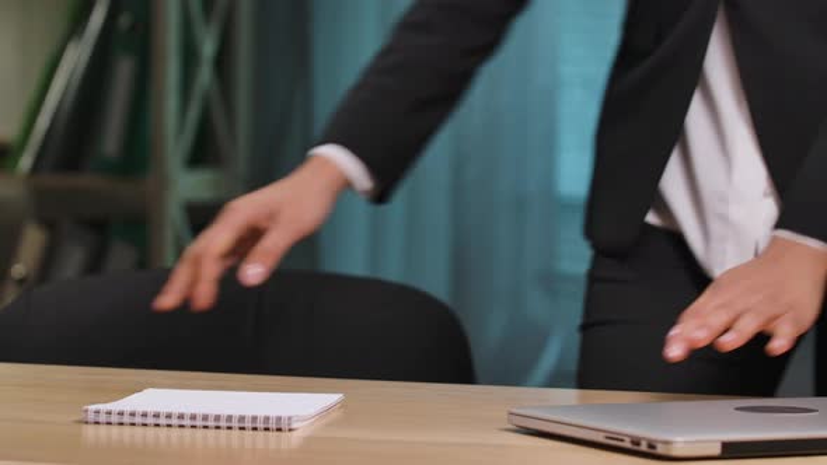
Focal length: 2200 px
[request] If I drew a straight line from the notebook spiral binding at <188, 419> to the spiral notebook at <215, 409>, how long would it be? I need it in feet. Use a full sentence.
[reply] The actual distance between the notebook spiral binding at <188, 419> and the spiral notebook at <215, 409> is close to 0.1 feet.
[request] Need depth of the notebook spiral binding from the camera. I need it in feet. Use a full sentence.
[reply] The picture puts the notebook spiral binding at a depth of 6.1 feet.
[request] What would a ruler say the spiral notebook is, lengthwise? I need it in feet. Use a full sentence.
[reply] The estimate for the length of the spiral notebook is 0.7 feet.
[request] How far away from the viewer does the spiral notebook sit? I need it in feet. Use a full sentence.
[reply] In this image, the depth of the spiral notebook is roughly 6.1 feet.
